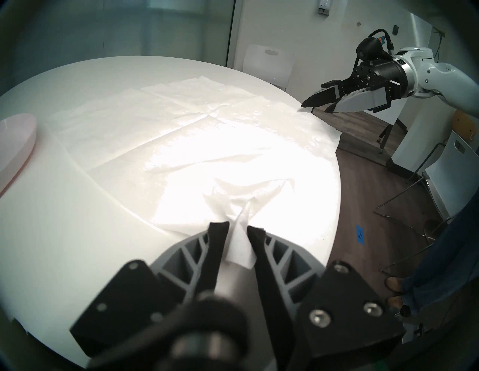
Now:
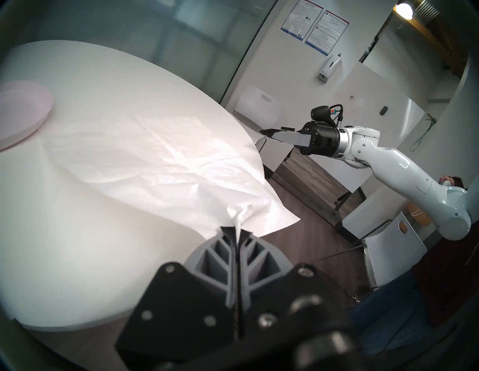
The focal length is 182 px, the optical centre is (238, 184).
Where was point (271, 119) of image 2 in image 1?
[285, 73]
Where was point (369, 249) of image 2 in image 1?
[432, 180]
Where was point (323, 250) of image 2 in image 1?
[381, 194]
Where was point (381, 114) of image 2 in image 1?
[394, 34]
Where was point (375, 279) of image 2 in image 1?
[447, 210]
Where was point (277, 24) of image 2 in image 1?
out of view
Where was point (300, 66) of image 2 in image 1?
[295, 7]
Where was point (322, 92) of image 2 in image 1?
[328, 26]
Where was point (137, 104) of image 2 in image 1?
[142, 90]
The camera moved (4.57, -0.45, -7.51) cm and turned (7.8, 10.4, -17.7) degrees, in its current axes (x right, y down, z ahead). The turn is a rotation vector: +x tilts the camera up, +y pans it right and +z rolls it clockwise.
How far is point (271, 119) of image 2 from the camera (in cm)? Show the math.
In image 1: (285, 73)
Lens distortion: too large to triangulate
Estimated depth ≈ 182.9 cm
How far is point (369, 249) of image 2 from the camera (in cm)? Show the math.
In image 1: (432, 180)
Lens distortion: too large to triangulate
Estimated depth ≈ 104.8 cm
